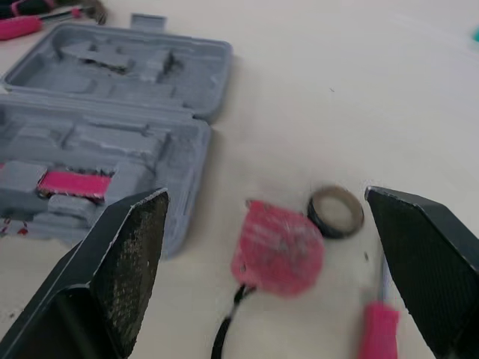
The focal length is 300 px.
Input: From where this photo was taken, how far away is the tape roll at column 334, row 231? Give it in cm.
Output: The estimated depth of the tape roll at column 334, row 231 from the camera is 21.2 cm.
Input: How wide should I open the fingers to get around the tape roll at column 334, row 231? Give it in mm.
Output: The real-world width of the tape roll at column 334, row 231 is close to 42 mm.
